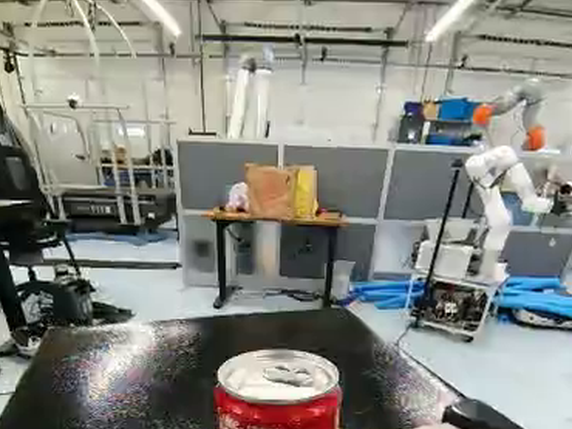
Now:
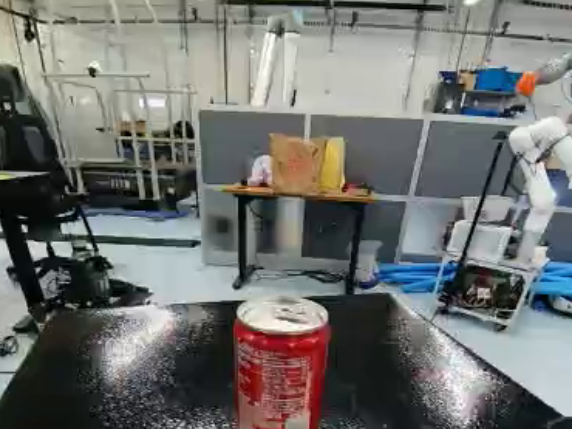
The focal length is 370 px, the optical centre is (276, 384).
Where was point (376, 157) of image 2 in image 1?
[346, 183]
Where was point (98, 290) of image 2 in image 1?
[81, 312]
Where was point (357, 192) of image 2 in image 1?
[330, 216]
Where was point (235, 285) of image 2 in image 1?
[216, 305]
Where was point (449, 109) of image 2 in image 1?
[411, 138]
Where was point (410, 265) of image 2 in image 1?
[382, 283]
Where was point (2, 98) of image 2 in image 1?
out of view
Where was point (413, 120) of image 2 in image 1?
[379, 149]
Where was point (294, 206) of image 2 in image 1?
[271, 230]
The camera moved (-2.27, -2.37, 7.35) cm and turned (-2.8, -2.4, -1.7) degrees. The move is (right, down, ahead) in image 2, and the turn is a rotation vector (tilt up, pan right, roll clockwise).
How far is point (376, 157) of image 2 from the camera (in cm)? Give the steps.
Same point in image 1: (346, 183)
Lens distortion: small
Without the rotation = (346, 183) rotated by (2.8, 2.4, 1.7) degrees = (371, 159)
Shift in x = 371 - 376 = -5 px, too small to triangulate
Depth by eye ≈ 275.0 cm
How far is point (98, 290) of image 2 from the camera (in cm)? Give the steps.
Same point in image 1: (81, 312)
Lens distortion: small
Without the rotation = (81, 312) rotated by (2.8, 2.4, 1.7) degrees = (101, 289)
Shift in x = 101 - 98 = 3 px, too small to triangulate
Depth by eye ≈ 215.7 cm
